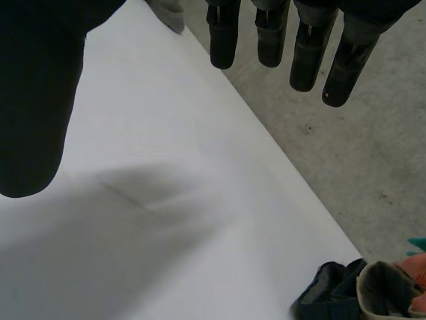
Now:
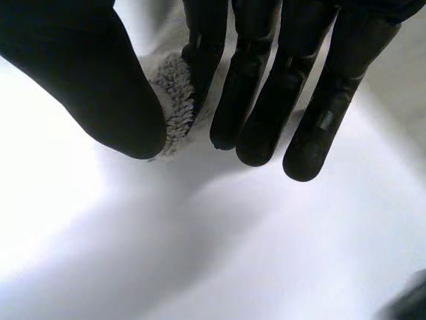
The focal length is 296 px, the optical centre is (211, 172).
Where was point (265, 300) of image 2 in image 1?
[194, 280]
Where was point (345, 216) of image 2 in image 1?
[270, 204]
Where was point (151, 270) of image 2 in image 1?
[37, 232]
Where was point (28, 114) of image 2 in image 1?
out of view
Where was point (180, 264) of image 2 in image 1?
[82, 229]
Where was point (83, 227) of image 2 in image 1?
out of view
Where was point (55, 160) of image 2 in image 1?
out of view
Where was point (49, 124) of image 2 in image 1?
out of view
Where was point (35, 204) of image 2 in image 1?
out of view
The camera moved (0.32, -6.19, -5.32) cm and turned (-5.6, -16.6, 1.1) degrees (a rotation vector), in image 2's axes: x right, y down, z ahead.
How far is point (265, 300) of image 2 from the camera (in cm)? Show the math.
Same point in image 1: (194, 280)
Lens distortion: small
With the camera's turn undone = (194, 280) rotated by (5.6, 16.6, -1.1) degrees = (282, 250)
Parallax in y = 250 - 300 = -50 px
Pixels from centre = 250 - 172 = 78 px
Depth = (focal length * move down - pixels from centre * move ahead) / parallax = (296 * (-6.19) - 78 * (-5.32)) / (-50) = (-1832.24 - (-414.96)) / (-50) = -1417.28 / (-50) = 28.3 cm
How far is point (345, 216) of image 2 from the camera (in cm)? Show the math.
Same point in image 1: (270, 204)
Lens distortion: small
With the camera's turn undone = (270, 204) rotated by (5.6, 16.6, -1.1) degrees = (367, 174)
Parallax in y = 174 - 216 = -42 px
Pixels from centre = 174 - 172 = 2 px
Depth = (focal length * move down - pixels from centre * move ahead) / parallax = (296 * (-6.19) - 2 * (-5.32)) / (-42) = (-1832.24 - (-10.64)) / (-42) = -1821.6 / (-42) = 43.4 cm
